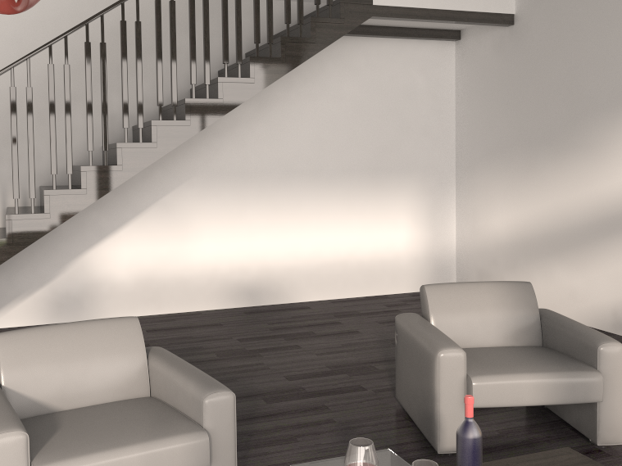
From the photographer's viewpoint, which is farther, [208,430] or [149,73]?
[149,73]

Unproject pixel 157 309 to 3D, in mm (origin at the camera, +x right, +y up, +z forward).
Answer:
(-1441, -723, 6820)

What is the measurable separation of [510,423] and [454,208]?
13.7ft

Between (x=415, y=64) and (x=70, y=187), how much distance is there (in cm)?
392

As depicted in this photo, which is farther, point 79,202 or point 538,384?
point 79,202

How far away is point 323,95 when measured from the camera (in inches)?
286

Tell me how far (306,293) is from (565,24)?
3476 millimetres

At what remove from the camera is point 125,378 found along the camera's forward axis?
10.7 ft

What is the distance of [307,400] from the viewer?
4.41 m

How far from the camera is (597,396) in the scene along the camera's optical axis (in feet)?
11.6

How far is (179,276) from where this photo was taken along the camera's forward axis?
22.5 feet

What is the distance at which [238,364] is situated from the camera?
16.9 feet

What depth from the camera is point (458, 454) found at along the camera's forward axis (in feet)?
8.37

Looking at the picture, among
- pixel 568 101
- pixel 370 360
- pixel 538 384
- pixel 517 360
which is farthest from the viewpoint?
pixel 568 101

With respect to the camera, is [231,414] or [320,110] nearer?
[231,414]

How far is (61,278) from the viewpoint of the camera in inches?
254

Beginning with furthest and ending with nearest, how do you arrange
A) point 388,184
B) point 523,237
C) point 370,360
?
point 388,184, point 523,237, point 370,360

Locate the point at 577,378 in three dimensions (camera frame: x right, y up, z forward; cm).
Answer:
(125, -68, 352)

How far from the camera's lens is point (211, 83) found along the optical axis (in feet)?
19.7

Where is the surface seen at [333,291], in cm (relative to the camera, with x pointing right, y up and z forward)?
(22, -59, 750)

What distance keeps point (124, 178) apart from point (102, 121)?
0.47 m

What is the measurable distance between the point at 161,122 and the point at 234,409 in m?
3.31

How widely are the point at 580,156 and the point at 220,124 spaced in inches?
128
